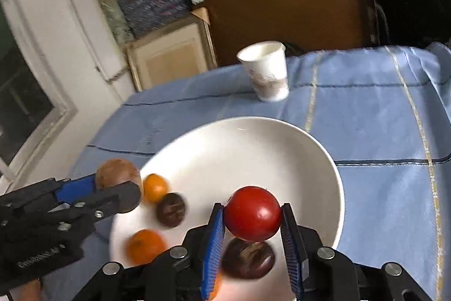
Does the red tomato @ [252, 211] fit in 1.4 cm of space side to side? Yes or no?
No.
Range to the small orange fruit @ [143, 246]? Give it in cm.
18.6 cm.
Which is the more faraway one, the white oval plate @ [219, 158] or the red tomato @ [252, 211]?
The white oval plate.
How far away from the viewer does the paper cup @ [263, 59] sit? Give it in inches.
12.2 in.
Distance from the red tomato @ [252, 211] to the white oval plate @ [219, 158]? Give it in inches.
7.5 in.
